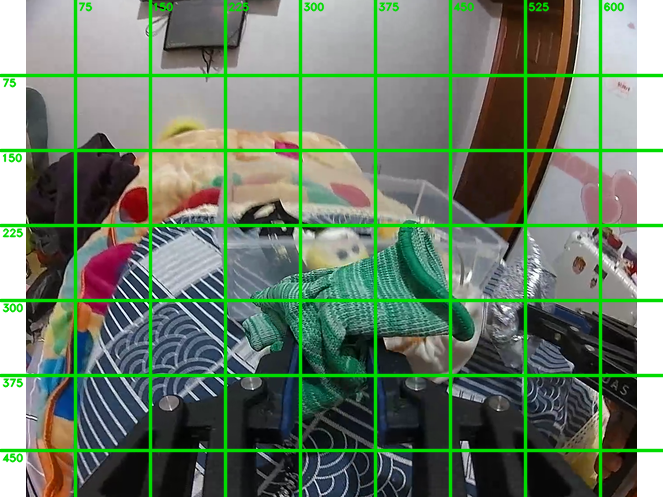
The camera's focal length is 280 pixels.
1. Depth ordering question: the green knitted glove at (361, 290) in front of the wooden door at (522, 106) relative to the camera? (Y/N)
Y
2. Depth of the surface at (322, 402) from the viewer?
About 0.10 meters
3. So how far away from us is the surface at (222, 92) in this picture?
About 1.24 meters
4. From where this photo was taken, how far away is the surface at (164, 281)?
About 0.21 meters
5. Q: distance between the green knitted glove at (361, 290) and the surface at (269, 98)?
About 1.57 meters
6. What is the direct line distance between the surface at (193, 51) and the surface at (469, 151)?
About 2.17 meters
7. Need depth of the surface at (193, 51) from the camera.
About 1.02 meters
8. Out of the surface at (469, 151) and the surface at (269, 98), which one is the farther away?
The surface at (469, 151)
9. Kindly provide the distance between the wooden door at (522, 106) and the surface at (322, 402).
About 2.30 meters
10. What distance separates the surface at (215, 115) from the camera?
About 1.30 meters
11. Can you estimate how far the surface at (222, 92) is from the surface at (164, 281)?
About 1.42 meters
